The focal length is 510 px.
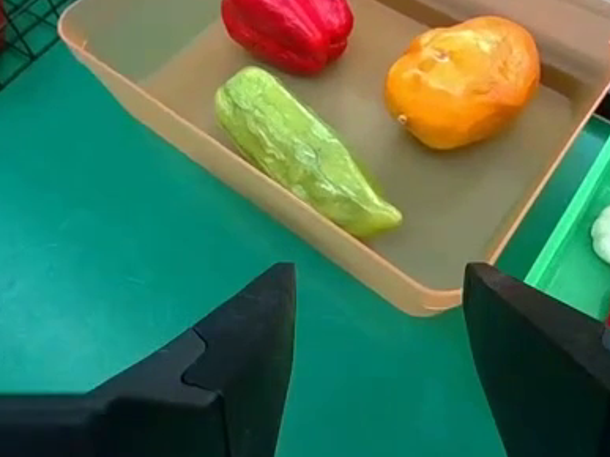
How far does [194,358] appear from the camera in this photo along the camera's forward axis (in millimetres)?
68

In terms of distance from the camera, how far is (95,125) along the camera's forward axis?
327mm

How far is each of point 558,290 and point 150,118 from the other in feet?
0.762

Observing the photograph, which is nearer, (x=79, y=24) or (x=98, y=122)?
(x=79, y=24)

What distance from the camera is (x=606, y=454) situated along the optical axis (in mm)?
62

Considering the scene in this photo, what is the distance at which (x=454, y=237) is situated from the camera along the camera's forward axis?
0.879ft

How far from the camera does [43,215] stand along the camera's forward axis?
11.91 inches

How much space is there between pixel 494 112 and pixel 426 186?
5.4cm

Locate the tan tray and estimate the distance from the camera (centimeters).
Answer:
[363, 260], 21.9 centimeters

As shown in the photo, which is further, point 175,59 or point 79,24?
point 175,59

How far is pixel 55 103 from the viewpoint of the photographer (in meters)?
0.338

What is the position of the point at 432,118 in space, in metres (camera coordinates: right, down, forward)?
(0.065, -0.055, 0.253)

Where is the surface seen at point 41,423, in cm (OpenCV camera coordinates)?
(-1.8, 1.4, 3.8)

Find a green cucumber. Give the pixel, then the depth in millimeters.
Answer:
(301, 152), 248 millimeters

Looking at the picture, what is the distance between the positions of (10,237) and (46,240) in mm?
22

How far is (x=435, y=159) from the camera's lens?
28.8cm

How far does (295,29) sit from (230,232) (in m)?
0.120

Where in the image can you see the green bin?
(568, 240)

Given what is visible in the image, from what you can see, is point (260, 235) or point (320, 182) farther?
point (260, 235)

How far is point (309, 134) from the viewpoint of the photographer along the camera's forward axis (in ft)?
0.820
